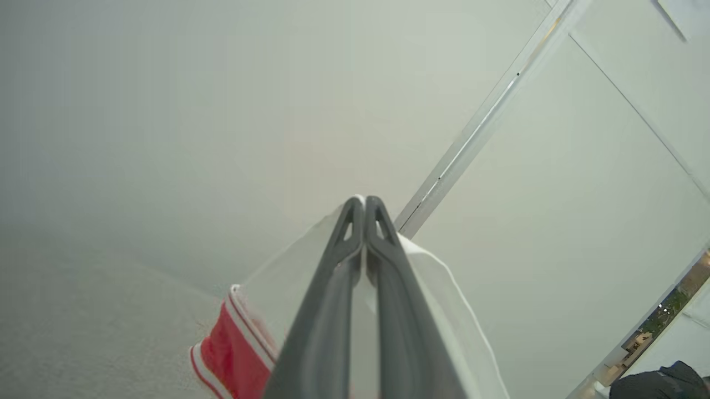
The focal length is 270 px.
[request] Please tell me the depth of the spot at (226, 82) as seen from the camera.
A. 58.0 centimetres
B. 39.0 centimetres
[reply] A. 58.0 centimetres
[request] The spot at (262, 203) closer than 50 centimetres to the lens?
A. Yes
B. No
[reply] B. No
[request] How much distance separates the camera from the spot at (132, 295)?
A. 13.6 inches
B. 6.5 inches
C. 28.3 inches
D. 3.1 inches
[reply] A. 13.6 inches
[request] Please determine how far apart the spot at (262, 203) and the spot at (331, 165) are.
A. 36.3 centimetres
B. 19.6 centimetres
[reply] B. 19.6 centimetres
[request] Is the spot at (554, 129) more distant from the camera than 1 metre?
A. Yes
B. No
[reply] B. No
